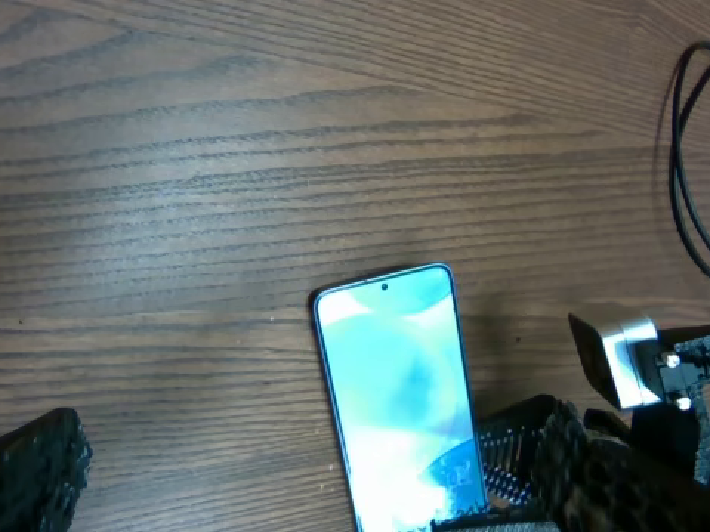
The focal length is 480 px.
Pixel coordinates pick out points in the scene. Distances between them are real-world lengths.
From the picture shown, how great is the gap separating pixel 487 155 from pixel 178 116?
18.1 cm

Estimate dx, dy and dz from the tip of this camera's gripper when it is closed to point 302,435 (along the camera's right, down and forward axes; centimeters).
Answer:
(-1.9, 5.2, 14.8)

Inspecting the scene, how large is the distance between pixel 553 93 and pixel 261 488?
0.298 metres

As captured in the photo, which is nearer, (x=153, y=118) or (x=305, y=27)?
(x=153, y=118)

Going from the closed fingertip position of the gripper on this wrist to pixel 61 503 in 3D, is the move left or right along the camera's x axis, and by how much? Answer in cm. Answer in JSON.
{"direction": "left", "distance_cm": 4.6}

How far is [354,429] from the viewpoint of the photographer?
24.7 cm

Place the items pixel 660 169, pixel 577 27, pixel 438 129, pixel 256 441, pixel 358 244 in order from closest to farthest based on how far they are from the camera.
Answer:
1. pixel 256 441
2. pixel 358 244
3. pixel 438 129
4. pixel 577 27
5. pixel 660 169

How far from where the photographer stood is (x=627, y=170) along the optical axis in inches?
14.47

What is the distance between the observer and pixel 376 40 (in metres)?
0.252

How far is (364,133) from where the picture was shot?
0.252 m

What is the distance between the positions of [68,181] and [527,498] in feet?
0.915

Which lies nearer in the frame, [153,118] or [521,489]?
[153,118]

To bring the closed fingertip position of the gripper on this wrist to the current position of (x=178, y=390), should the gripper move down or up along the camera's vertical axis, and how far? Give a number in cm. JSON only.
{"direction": "down", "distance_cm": 2.2}

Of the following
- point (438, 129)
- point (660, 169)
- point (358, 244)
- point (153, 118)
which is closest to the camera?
point (153, 118)

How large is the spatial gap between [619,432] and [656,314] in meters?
0.190

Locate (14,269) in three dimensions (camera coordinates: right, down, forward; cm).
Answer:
(-13.2, 0.1, 17.6)

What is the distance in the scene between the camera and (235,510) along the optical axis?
228mm

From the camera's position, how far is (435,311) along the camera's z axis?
0.257 meters

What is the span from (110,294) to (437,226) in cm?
17.5

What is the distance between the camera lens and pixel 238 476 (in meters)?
0.227

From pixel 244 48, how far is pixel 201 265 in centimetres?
10.1

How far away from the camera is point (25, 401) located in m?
0.181

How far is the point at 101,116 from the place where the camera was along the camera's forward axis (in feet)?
0.618

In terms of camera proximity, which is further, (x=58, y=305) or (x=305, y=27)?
(x=305, y=27)

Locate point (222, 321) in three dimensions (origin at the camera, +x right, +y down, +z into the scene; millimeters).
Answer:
(-62, 26, 219)

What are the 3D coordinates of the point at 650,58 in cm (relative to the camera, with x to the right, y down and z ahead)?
(22.1, -15.6, 37.5)

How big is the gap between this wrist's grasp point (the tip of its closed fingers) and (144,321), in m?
0.136
